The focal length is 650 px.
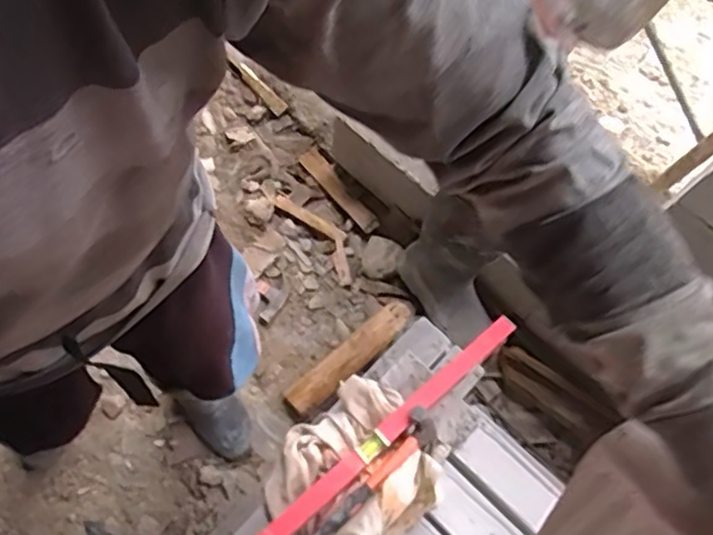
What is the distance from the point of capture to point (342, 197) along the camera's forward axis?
5.184 ft

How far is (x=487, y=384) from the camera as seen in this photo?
58.17 inches

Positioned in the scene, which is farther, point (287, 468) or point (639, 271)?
point (287, 468)

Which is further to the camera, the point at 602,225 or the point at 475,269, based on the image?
the point at 475,269

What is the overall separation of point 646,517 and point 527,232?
0.609 ft

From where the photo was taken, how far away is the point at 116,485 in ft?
4.305

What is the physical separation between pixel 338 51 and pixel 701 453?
0.875 ft

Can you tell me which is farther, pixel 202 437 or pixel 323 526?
pixel 202 437

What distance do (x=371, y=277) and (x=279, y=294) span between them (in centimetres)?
21.9

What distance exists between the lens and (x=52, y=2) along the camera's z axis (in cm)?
18.5

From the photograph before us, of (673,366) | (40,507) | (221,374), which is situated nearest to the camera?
(673,366)

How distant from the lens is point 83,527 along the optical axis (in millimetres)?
1279

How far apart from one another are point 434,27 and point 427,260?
1.169 metres

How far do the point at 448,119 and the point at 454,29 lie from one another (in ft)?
0.154

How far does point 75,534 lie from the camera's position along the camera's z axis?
127.2cm

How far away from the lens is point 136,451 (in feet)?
4.382

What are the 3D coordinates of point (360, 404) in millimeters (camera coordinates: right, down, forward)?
(6, 204, 976)

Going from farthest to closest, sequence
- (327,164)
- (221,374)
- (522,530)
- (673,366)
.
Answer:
(327,164) → (522,530) → (221,374) → (673,366)

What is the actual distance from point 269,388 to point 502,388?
1.697ft

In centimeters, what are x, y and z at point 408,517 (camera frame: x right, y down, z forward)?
(7.2, 34.4, 91.0)

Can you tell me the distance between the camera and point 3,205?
0.233m

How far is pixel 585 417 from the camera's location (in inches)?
55.03

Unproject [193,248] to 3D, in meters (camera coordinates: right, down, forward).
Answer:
(-0.148, -0.018, 0.583)
